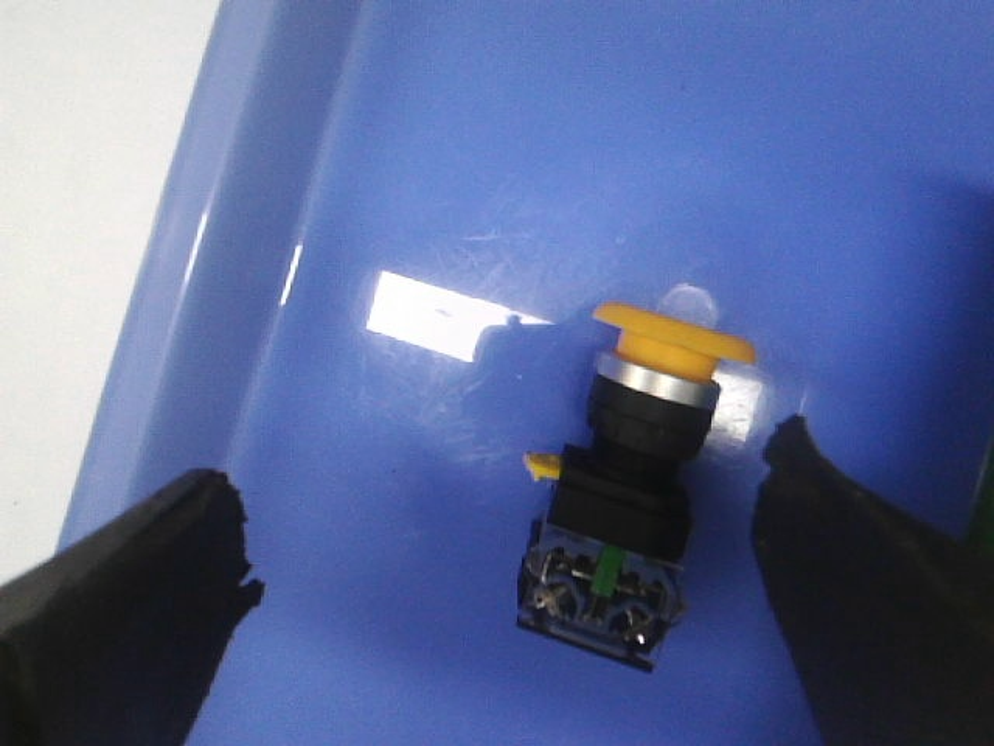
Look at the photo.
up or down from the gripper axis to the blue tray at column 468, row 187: Up.
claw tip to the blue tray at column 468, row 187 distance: 4.4 in.
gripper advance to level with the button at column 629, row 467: 2.0 in.
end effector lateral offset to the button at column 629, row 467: Right by 1.2 in.
